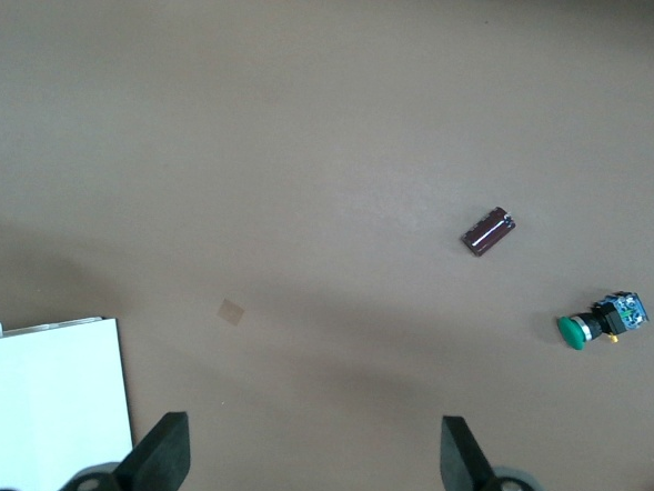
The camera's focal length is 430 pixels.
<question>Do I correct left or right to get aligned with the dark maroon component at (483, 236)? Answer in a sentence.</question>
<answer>To bring the tool in line with the dark maroon component at (483, 236), nudge it right.</answer>
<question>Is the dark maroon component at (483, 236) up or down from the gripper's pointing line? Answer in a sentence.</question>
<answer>To aim directly at the dark maroon component at (483, 236), the end effector must shift, in its own frame, up.</answer>
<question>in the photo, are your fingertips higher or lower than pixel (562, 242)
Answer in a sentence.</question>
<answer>The fingertips are lower in the photo.</answer>
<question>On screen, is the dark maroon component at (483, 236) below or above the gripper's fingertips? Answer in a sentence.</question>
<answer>In the image, the dark maroon component at (483, 236) is above the gripper's fingertips.</answer>
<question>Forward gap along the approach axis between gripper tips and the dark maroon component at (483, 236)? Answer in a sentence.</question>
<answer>The axial distance from the jaws to the dark maroon component at (483, 236) is 30.5 centimetres.</answer>
